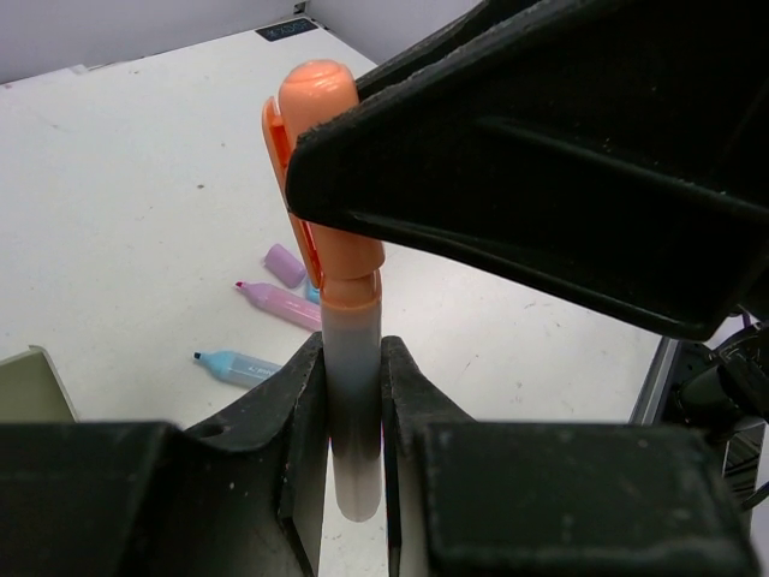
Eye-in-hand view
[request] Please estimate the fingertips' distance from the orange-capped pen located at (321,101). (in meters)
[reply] 0.082m.
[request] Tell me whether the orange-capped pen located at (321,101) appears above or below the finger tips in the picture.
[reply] Above.
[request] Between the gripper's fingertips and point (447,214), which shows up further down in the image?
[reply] The gripper's fingertips.
